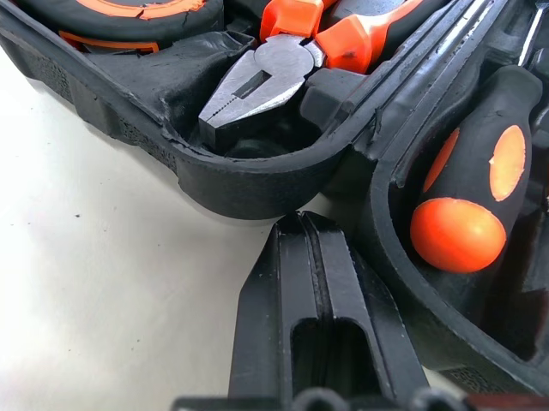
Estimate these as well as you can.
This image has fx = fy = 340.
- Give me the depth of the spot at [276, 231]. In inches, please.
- 3.1 in
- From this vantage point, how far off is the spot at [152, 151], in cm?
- 8.3 cm
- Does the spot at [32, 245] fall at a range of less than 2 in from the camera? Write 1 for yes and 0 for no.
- 0
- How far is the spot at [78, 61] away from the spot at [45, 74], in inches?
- 0.9 in
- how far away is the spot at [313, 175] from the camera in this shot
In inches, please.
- 3.0 in
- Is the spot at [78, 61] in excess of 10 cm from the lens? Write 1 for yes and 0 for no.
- 0
